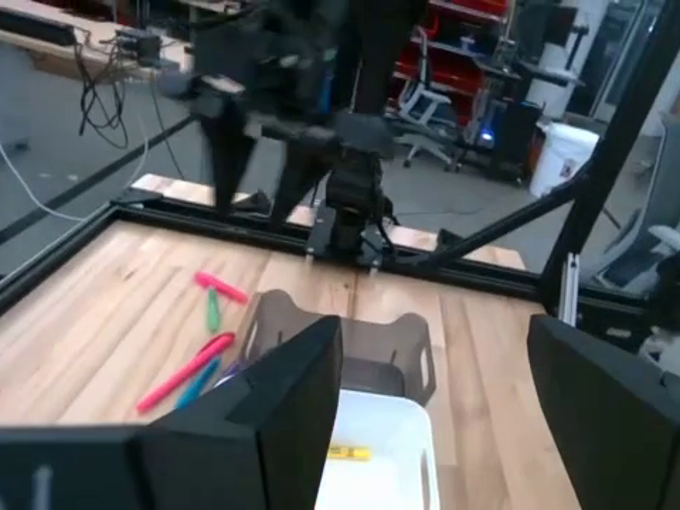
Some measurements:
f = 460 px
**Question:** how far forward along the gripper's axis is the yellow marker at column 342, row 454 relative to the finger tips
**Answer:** 26.3 cm

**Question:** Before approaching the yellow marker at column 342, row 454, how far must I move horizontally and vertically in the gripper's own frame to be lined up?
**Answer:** left 6.6 cm and down 28.0 cm

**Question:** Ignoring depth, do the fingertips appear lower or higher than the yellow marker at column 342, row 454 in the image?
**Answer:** higher

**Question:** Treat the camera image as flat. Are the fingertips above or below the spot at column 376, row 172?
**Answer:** below

